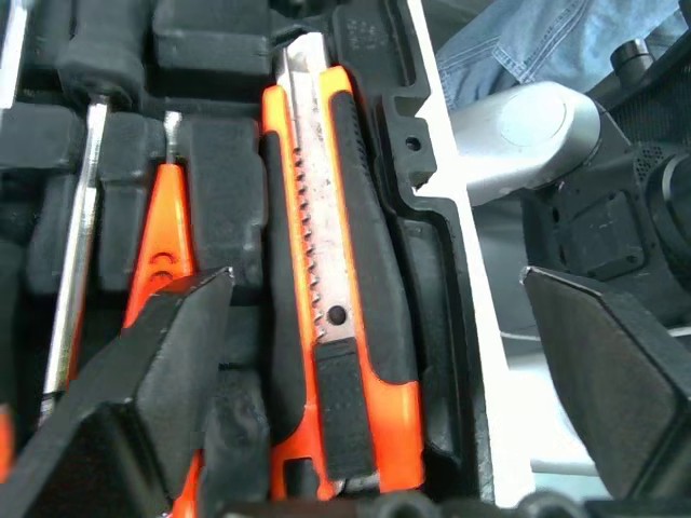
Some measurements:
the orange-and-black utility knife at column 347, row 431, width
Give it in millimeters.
Measured across, the orange-and-black utility knife at column 347, row 431 comes to 34 millimeters.
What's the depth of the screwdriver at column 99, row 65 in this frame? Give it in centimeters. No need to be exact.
The screwdriver at column 99, row 65 lies at roughly 12 centimeters from the camera.
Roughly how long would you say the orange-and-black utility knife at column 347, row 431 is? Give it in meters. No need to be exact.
The actual length of the orange-and-black utility knife at column 347, row 431 is close to 0.12 meters.
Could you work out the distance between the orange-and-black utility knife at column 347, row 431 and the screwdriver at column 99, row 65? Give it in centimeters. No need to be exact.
The Euclidean distance from the orange-and-black utility knife at column 347, row 431 to the screwdriver at column 99, row 65 measures 12 centimeters.
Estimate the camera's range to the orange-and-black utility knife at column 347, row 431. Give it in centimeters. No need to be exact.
In camera coordinates, the orange-and-black utility knife at column 347, row 431 has a depth of 10 centimeters.
